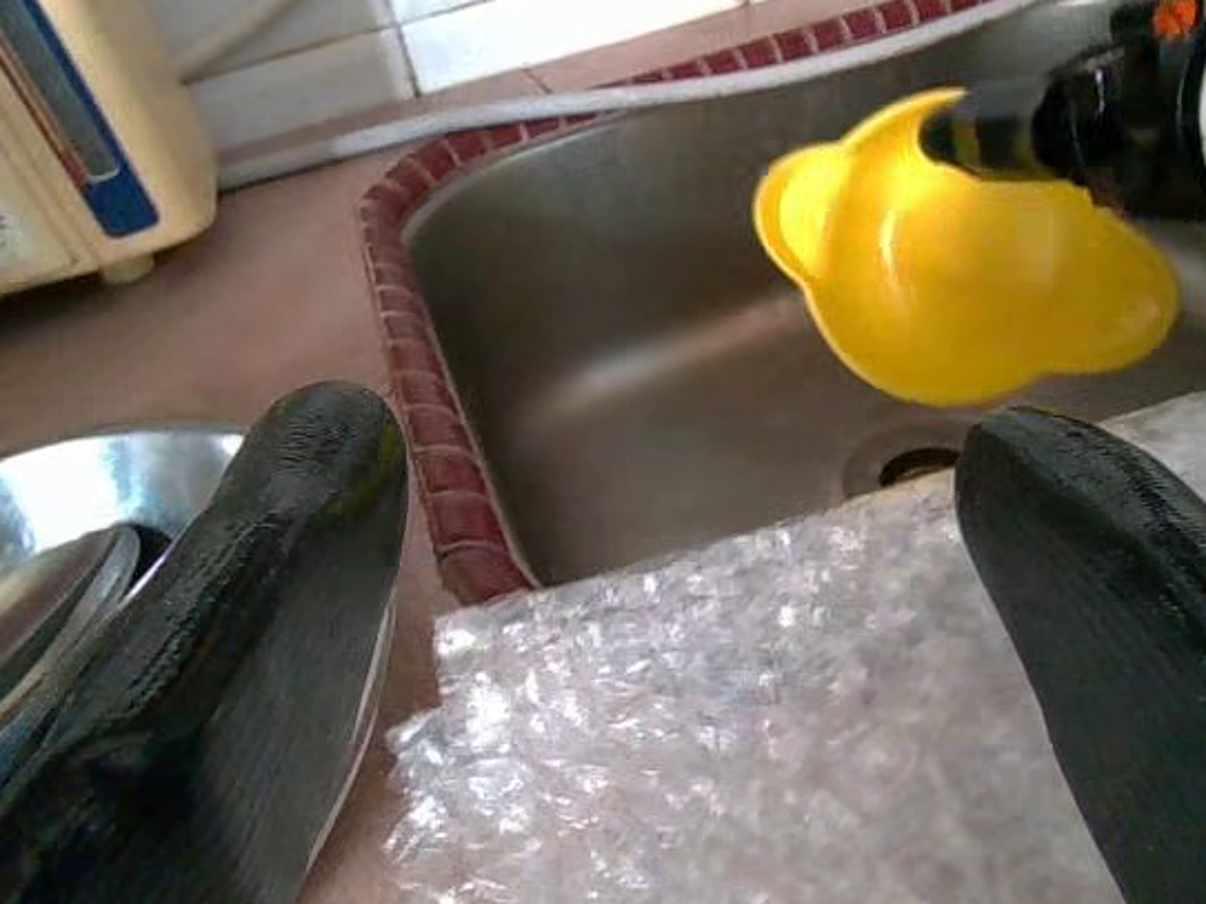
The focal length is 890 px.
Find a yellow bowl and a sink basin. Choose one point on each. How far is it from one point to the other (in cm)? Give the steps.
Yellow bowl: at (953, 285), depth ≈ 29.7 cm
Sink basin: at (658, 400), depth ≈ 47.5 cm
Gap across the image ≈ 10.0 cm
Depth gap = 47.5 - 29.7 = 17.8 cm
Distance = sqrt(gap across the image^2 + depth gap^2) = sqrt(10.0^2 + 17.8^2) = 20.4 cm
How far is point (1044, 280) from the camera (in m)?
0.28
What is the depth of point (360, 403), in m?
0.10
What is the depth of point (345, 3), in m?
0.44
